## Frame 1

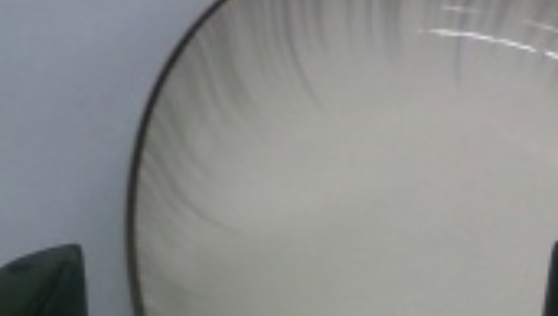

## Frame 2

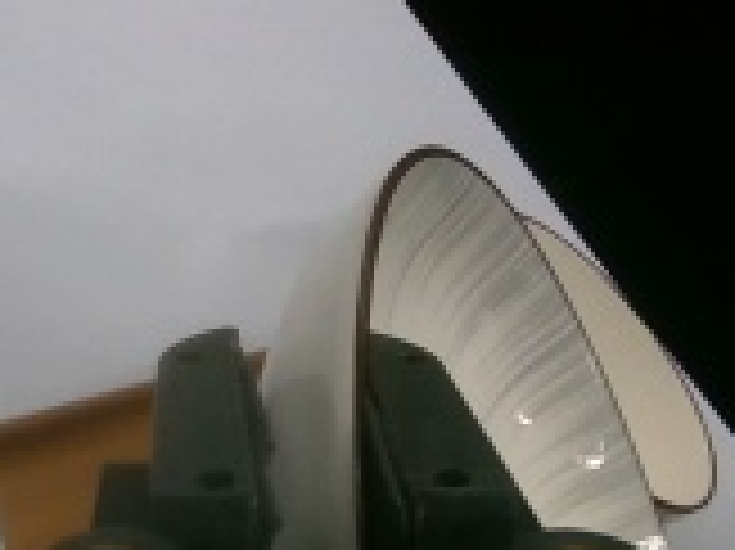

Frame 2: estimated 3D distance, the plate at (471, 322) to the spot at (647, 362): 193 millimeters
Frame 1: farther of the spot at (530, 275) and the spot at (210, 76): the spot at (530, 275)
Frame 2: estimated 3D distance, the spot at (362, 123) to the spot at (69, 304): 250 millimeters
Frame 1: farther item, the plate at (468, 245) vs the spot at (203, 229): the plate at (468, 245)
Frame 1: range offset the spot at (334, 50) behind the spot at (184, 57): 40 millimeters
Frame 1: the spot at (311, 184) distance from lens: 165 millimeters
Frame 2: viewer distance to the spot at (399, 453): 82 millimeters
